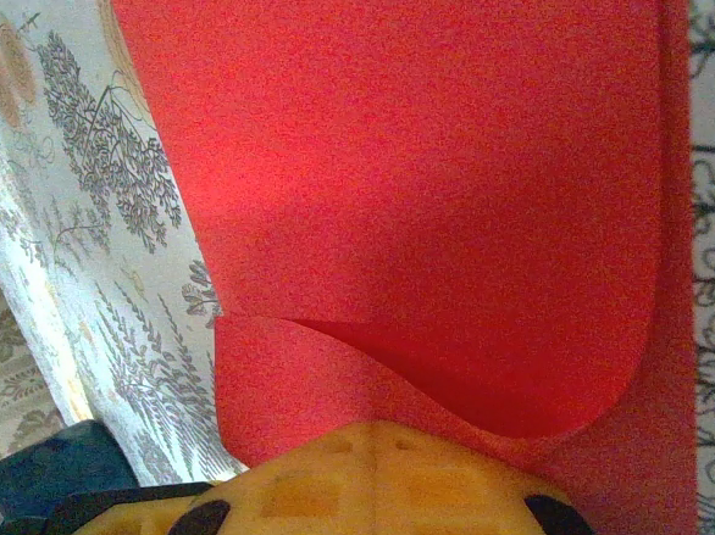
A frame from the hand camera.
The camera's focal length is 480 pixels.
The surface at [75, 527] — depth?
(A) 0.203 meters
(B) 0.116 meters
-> B
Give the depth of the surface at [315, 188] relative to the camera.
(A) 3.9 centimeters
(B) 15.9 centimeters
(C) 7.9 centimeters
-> C
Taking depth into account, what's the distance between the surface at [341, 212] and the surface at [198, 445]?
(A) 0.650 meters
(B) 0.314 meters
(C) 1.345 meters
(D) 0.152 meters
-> D
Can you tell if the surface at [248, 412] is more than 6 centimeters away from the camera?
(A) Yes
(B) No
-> A
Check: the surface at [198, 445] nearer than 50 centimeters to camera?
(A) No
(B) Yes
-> B
